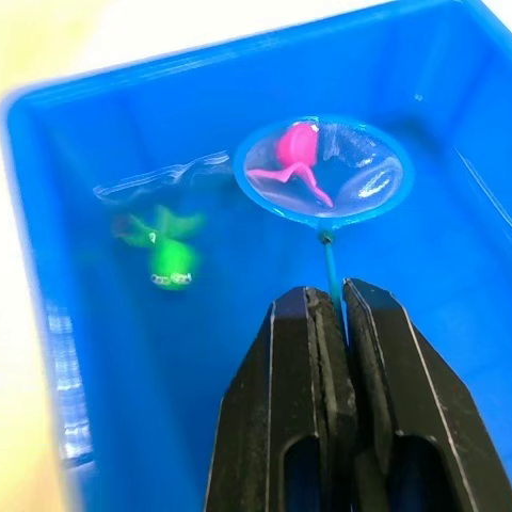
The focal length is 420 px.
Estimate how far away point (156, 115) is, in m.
0.17
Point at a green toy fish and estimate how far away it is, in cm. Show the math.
Location: (175, 260)
Opposite edges: (117, 236), (199, 256)
Apparent span = √((199 - 117)² + (256 - 236)²) = 84 px
Physical span ≈ 3.8 cm
Distance from the camera = focal length · physical span / apparent span = 420 · 3.8 / 84 = 19.0 cm
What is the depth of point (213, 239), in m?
0.19
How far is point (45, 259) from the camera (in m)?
0.12
